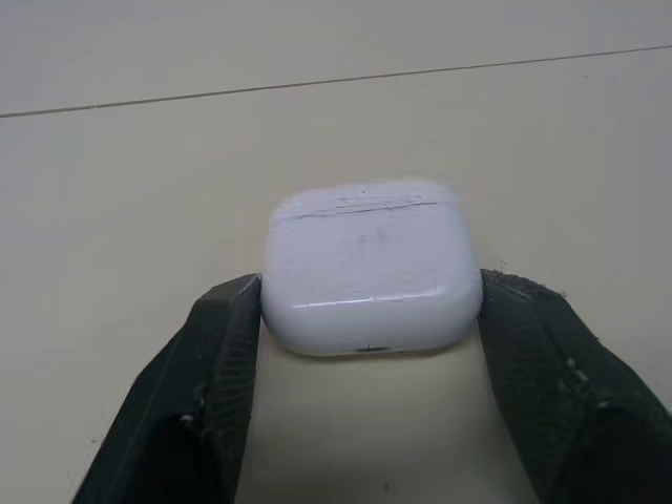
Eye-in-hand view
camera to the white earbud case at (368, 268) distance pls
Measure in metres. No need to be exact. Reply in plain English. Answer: The white earbud case at (368, 268) lies at roughly 0.09 metres from the camera.
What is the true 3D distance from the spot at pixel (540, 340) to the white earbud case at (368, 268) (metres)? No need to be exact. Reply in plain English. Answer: As the crow flies, the spot at pixel (540, 340) to the white earbud case at (368, 268) is 0.04 metres.
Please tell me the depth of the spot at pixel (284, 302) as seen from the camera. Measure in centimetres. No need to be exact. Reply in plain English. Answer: Relative to the camera, the spot at pixel (284, 302) sits at a depth of 9 centimetres.
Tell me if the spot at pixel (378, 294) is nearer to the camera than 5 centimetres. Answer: Nope
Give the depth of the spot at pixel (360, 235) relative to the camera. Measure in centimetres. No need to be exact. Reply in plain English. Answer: From the viewpoint of this photo, the spot at pixel (360, 235) is 10 centimetres away.
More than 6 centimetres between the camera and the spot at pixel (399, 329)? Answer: Yep
